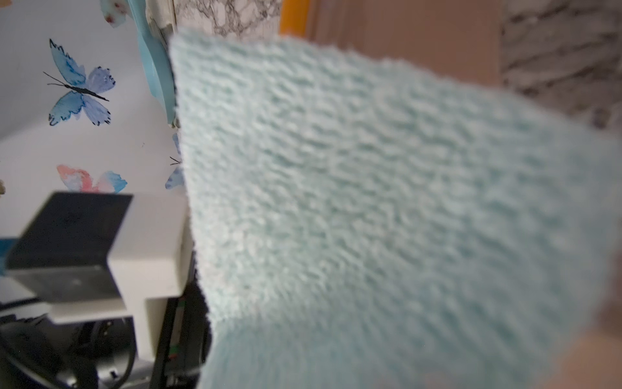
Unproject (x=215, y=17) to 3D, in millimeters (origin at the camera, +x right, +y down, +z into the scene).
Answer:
(-111, -191, 254)

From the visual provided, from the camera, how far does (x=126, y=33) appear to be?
43.0 cm

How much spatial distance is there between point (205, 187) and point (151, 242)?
3.4 cm

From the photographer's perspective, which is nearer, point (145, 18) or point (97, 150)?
point (145, 18)

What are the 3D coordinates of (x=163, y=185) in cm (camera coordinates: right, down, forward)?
(-37.7, -2.0, 55.6)

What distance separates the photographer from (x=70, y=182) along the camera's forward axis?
1.480ft

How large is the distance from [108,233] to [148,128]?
1.843ft

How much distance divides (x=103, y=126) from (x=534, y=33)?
0.64m

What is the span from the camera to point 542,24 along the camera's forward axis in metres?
0.08

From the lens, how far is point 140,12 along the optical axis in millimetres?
353

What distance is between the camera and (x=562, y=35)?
0.255ft

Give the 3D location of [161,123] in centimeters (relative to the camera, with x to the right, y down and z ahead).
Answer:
(-35.3, -15.5, 51.3)

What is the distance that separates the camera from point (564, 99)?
0.08 metres

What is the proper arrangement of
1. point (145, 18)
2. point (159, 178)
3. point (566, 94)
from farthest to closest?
point (159, 178) > point (145, 18) > point (566, 94)

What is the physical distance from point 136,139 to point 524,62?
0.64m

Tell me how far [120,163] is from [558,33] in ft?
2.17

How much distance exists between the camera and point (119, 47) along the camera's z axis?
1.410 ft

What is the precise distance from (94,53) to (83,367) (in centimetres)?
52.9

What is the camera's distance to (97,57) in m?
0.42

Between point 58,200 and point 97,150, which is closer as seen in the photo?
point 58,200

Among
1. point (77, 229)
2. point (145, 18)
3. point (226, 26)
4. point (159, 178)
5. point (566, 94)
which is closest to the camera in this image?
point (77, 229)

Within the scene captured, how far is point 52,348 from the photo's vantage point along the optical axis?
116mm
